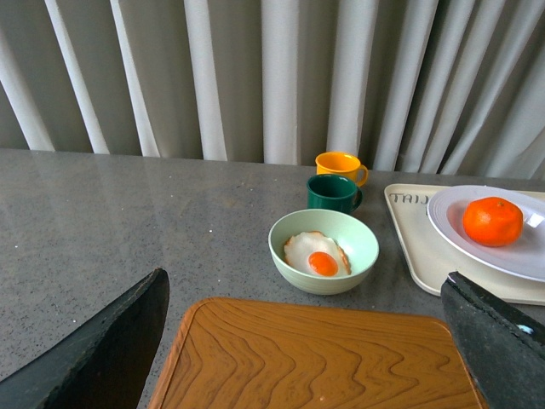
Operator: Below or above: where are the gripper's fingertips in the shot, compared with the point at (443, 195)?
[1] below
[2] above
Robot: 1
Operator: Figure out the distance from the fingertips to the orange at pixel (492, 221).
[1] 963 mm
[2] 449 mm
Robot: 2
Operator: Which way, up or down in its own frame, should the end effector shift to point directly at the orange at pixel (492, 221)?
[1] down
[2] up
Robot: 1
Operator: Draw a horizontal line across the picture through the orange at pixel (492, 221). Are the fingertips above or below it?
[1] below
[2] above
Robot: 1
